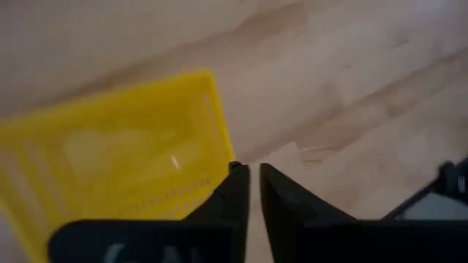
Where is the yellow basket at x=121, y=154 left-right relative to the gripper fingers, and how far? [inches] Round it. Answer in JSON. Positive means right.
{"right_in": -5}
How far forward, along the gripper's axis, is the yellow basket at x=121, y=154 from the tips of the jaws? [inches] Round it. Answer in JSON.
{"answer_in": 4}
